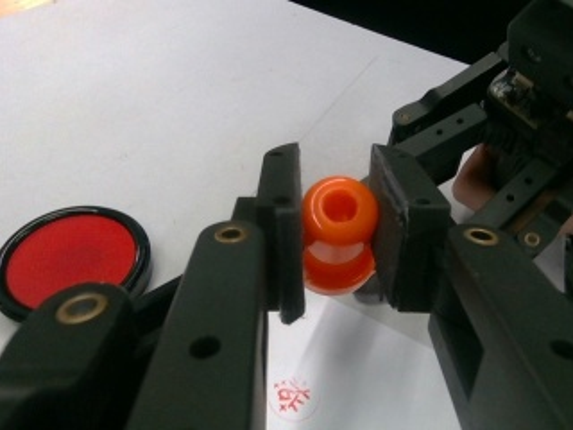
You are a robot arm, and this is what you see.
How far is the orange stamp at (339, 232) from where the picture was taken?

I'd estimate 9.5 centimetres.

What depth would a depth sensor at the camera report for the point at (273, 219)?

7.9 centimetres or so.

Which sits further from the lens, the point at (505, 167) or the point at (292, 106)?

The point at (292, 106), I'd say.

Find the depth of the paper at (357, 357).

I'd estimate 18.7 centimetres.

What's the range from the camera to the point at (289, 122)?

Roughly 30.7 centimetres from the viewpoint.

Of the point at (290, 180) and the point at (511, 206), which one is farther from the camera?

The point at (511, 206) sits farther back.

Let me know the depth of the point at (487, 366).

5.7 centimetres.

